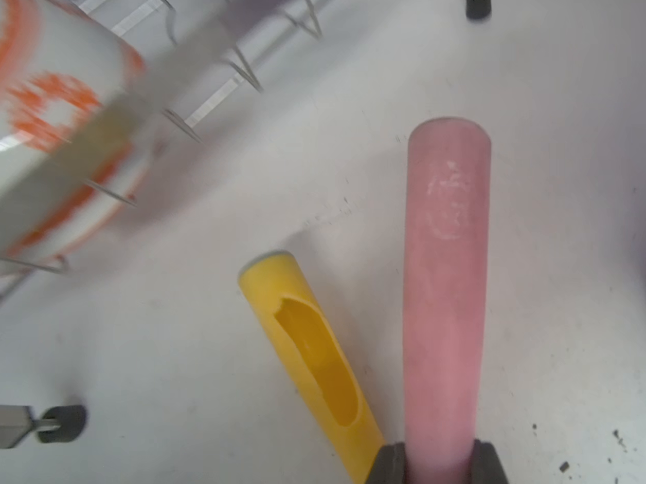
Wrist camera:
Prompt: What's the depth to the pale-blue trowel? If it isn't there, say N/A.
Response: N/A

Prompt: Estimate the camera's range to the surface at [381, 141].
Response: 0.193 meters.

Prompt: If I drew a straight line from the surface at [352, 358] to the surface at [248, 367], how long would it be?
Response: 0.051 meters.

